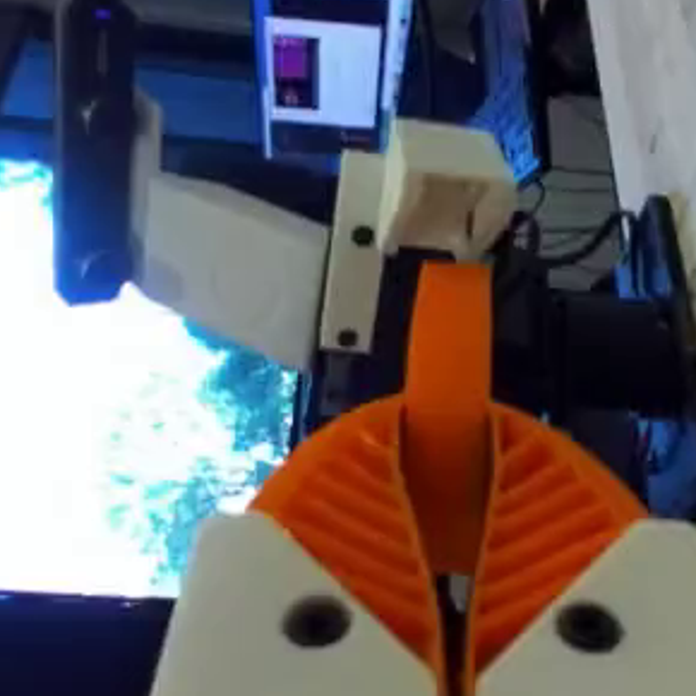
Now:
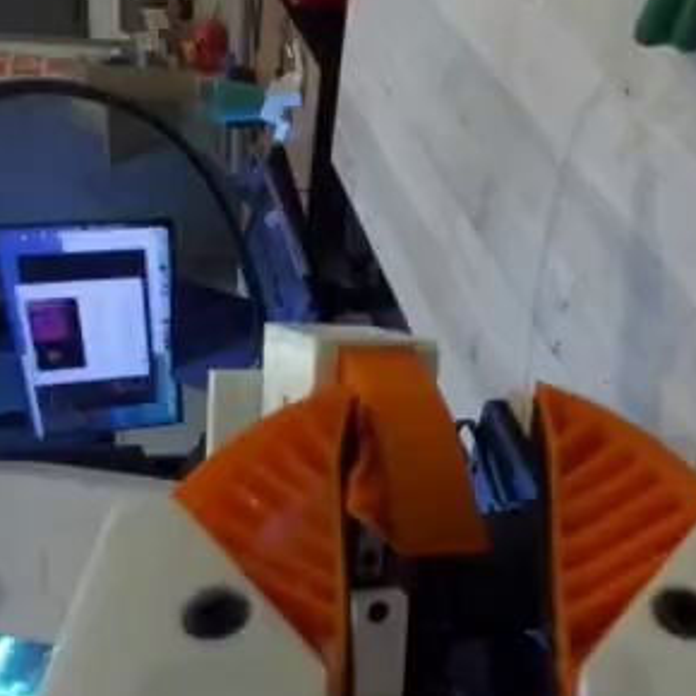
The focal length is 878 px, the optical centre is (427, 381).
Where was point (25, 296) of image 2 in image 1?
[273, 29]
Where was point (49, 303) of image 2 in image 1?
[293, 40]
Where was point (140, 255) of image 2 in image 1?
[384, 4]
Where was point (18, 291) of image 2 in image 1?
[267, 23]
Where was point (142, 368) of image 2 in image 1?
[369, 120]
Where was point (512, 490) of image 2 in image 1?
[651, 284]
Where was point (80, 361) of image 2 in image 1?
[313, 102]
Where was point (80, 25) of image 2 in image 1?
out of view
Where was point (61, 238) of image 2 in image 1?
out of view
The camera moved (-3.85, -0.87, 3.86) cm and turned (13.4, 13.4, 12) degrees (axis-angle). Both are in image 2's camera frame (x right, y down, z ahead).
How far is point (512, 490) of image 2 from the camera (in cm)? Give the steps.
In image 1: (651, 284)
Lens distortion: small
Without the rotation = (651, 284) rotated by (-13.4, -13.4, -12) degrees = (438, 468)
Parallax in x = 438 - 512 = -74 px
Pixels from centre = 438 - 427 = 11 px
Depth = (focal length · move right - pixels from centre · move ahead) / parallax = (878 · (-3.85) - 11 · 3.86) / (-74) = (-3380.3 - 42.46) / (-74) = -3422.76 / (-74) = 46.3 cm
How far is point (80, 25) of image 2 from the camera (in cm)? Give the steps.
In image 1: out of view, so can't triangulate
Depth ≈ 241.6 cm
